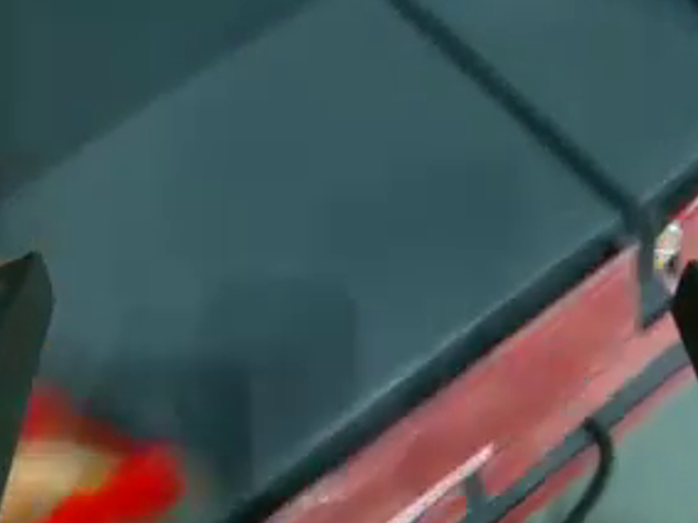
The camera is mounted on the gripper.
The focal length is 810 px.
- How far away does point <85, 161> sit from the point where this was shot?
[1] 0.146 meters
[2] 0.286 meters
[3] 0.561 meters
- [2]
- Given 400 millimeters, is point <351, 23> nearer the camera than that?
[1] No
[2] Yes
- [2]
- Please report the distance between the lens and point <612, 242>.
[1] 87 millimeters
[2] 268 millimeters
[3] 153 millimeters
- [2]
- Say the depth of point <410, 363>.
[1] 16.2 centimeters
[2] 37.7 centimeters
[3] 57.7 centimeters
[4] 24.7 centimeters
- [4]
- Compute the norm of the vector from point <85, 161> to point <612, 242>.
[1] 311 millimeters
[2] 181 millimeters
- [2]
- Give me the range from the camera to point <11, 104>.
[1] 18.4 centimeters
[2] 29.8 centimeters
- [2]
